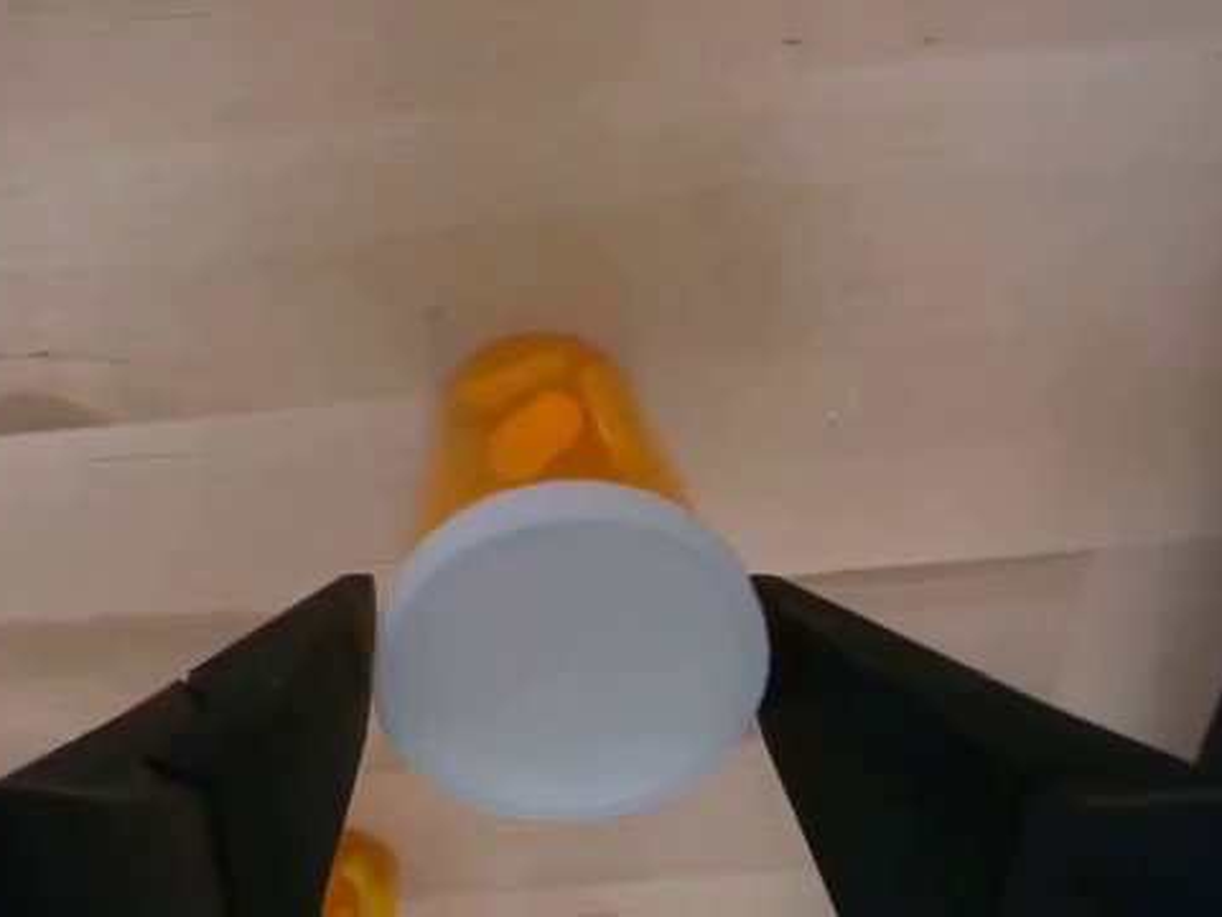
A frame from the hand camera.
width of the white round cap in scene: 1.7 in
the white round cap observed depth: 3.6 in
